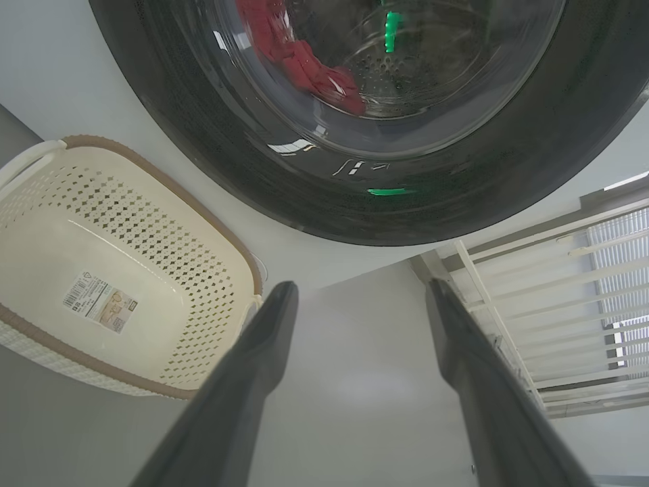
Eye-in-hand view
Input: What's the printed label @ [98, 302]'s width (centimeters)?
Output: about 4.7 centimeters
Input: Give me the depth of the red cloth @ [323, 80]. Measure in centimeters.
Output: about 39.2 centimeters
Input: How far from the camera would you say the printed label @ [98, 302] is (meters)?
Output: about 0.406 meters
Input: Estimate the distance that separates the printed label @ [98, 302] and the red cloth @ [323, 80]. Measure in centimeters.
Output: about 39.4 centimeters
